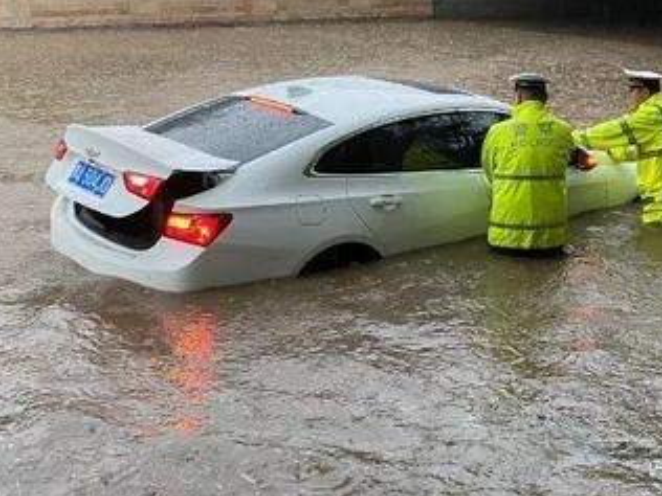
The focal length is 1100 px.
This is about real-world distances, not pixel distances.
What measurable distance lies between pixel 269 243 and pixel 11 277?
5.61 ft

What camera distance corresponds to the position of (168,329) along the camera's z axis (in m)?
6.02

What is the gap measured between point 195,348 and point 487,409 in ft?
5.14

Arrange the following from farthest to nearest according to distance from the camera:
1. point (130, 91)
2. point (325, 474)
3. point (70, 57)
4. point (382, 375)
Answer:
point (70, 57), point (130, 91), point (382, 375), point (325, 474)

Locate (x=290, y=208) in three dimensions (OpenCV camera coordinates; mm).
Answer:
(-236, -235, 6405)

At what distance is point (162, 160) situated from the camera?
242 inches

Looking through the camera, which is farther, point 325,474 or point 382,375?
point 382,375

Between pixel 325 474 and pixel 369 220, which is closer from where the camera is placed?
pixel 325 474

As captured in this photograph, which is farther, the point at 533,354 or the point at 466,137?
the point at 466,137

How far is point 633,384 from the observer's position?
5.55 metres

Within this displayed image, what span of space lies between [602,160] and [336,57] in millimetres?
10776

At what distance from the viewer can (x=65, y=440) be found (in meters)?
4.82

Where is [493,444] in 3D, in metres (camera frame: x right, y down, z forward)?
(0.71, 0.86, 4.87)

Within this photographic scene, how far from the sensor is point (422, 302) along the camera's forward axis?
6.59m

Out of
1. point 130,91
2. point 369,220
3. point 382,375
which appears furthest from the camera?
point 130,91

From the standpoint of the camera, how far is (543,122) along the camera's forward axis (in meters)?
6.99

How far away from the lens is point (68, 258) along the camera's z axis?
7.00m

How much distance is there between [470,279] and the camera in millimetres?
7001

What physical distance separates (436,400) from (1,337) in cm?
236

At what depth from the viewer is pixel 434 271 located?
23.2ft

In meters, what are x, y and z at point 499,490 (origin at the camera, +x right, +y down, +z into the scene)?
(0.68, 0.97, 4.48)

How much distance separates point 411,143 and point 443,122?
36cm

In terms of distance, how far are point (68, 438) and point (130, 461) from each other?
357mm
